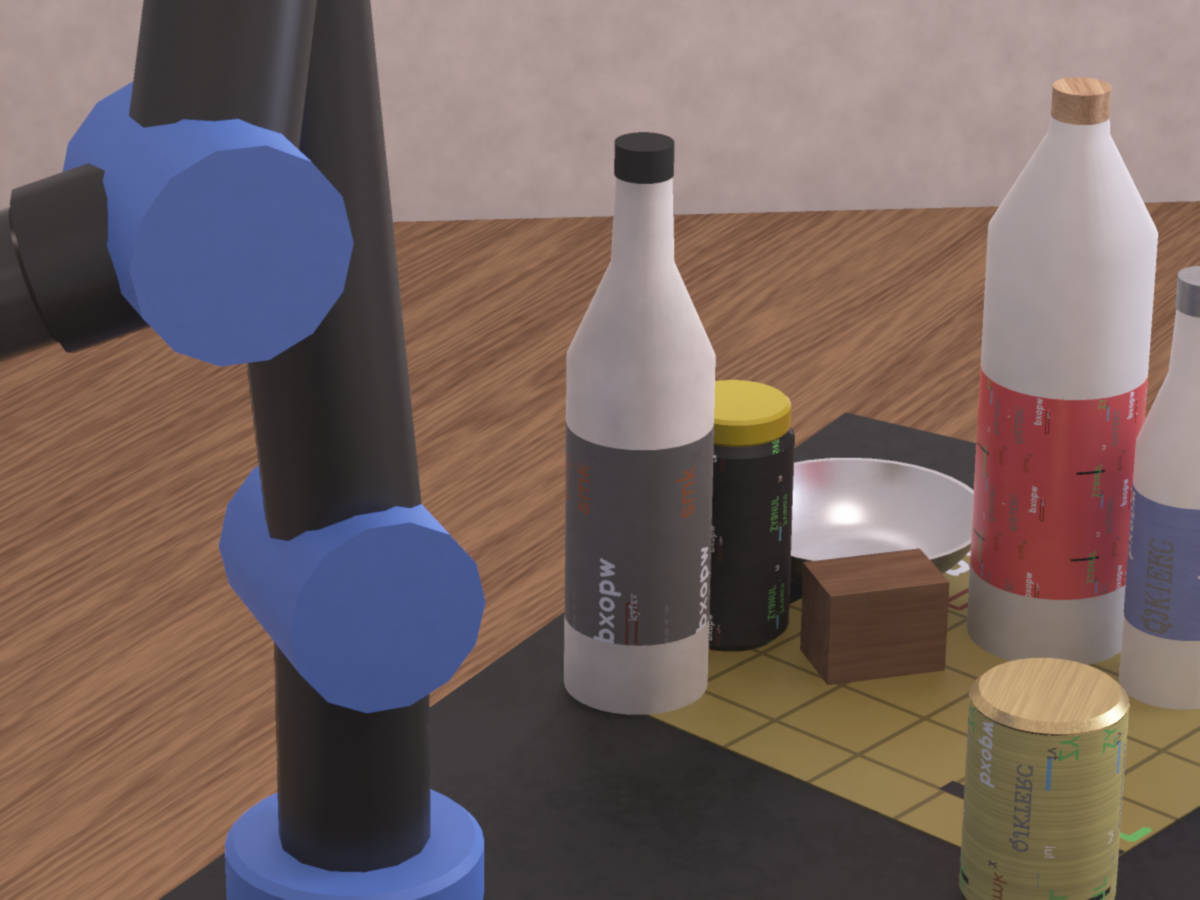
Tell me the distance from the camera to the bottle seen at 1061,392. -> About 201 cm
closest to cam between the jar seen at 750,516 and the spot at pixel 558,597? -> The jar seen at 750,516
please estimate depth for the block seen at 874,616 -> About 204 cm
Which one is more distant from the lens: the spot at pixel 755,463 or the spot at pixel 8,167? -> The spot at pixel 8,167
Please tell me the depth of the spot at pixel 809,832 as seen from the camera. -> About 191 cm
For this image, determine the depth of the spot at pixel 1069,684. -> About 181 cm
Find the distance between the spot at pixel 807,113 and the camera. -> About 492 cm
